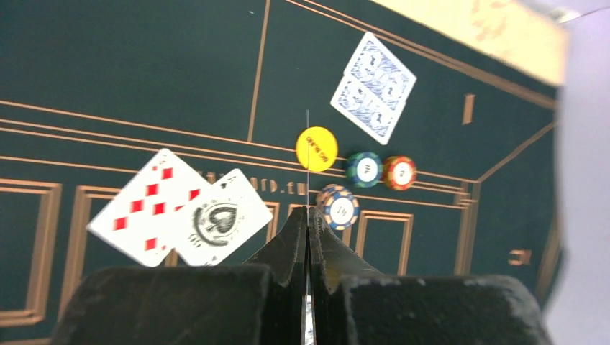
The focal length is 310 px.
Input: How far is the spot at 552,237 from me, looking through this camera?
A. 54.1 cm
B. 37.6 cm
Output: A. 54.1 cm
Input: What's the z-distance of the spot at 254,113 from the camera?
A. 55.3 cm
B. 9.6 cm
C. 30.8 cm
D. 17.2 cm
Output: C. 30.8 cm
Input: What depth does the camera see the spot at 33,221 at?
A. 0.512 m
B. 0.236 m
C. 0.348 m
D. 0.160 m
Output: B. 0.236 m
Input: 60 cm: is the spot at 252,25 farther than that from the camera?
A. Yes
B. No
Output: B. No
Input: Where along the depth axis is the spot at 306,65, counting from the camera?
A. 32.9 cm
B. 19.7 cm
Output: A. 32.9 cm
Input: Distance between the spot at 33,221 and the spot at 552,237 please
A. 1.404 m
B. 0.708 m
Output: B. 0.708 m
